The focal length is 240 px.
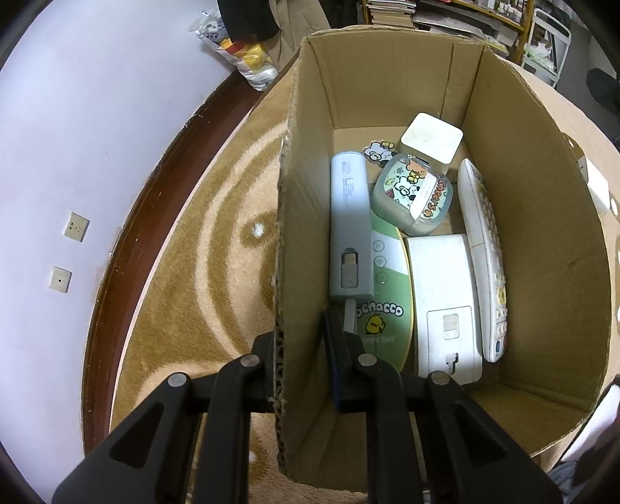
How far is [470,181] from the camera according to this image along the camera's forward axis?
13.3 centimetres

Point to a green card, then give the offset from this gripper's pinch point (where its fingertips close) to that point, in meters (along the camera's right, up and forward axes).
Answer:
(384, 306), offset (0.051, 0.000, 0.019)

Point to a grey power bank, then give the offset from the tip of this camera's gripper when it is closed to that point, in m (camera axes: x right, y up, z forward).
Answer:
[349,225], offset (0.027, 0.052, 0.019)

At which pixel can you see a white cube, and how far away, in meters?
(432,142), 0.158 meters

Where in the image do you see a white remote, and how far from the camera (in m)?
[484, 264], 0.119 m

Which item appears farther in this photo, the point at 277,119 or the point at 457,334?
the point at 277,119

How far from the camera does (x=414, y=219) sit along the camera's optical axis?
0.480ft

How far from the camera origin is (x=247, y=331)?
18.4 cm

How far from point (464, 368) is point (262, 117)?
0.319m

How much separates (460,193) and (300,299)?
0.139 meters

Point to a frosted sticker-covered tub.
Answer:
[413, 194]

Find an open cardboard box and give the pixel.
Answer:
(523, 233)

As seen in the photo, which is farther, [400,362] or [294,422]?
[400,362]

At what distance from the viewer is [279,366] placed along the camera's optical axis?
6.7 cm

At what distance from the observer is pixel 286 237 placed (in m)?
0.079

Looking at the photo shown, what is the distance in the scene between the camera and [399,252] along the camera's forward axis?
0.159 meters

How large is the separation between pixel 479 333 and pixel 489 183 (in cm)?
11.6

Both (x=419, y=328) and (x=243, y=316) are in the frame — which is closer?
(x=419, y=328)

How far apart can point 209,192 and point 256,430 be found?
23.4 cm

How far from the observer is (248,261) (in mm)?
200

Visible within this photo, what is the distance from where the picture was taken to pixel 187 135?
840mm

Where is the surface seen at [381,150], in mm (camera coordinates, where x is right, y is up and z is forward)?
(65, 90, 189)

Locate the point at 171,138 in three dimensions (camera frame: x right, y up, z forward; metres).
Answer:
(-0.560, 0.476, 0.791)
